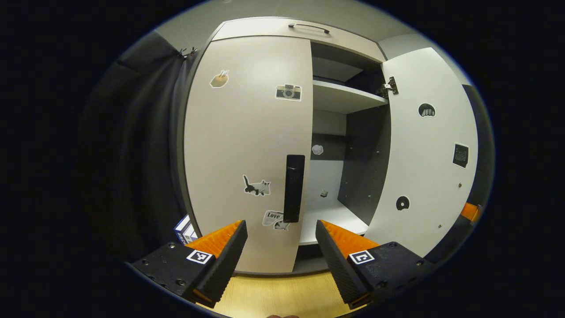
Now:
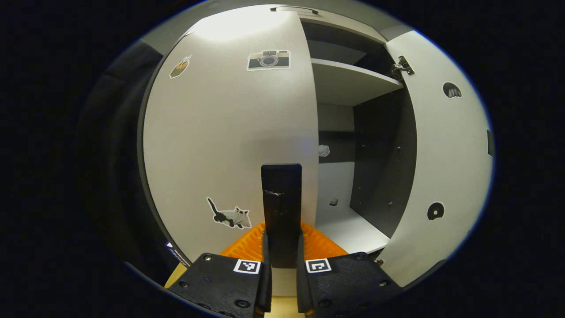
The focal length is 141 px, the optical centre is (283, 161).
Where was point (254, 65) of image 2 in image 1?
[280, 95]
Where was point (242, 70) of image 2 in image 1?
[272, 97]
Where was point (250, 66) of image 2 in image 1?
[277, 95]
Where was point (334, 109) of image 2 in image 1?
[330, 116]
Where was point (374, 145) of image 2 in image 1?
[360, 149]
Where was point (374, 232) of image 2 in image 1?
[356, 220]
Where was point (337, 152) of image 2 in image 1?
[329, 151]
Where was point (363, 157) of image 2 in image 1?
[350, 158]
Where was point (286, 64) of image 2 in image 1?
[298, 98]
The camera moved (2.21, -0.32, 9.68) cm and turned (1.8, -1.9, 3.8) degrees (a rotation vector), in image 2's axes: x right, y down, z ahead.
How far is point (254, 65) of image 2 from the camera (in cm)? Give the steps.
Same point in image 1: (280, 95)
Lens distortion: too large to triangulate
Depth ≈ 12.2 cm
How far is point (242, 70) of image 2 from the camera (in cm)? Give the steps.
Same point in image 1: (272, 97)
Lens distortion: too large to triangulate
Depth ≈ 12.2 cm
